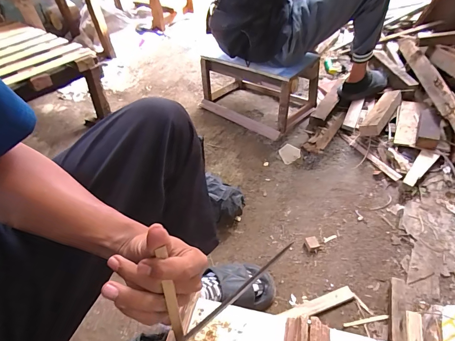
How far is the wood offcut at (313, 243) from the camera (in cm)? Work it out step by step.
Opposite edges: (304, 243), (319, 243)
Real span ≈ 4.1 cm
Span in the image = 319 − 304 = 15 px
Focal length ≈ 310 px
Distance from the camera = focal length × real span ÷ span in the image = 310 × 4.1 ÷ 15 = 84.7 cm
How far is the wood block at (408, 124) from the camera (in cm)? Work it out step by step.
Opposite edges: (410, 101), (404, 146)
Real span ≈ 17.5 cm
Span in the image = √((410 − 404)² + (146 − 101)²) = 45 px
Distance from the camera = focal length × real span ÷ span in the image = 310 × 17.5 ÷ 45 = 120.6 cm
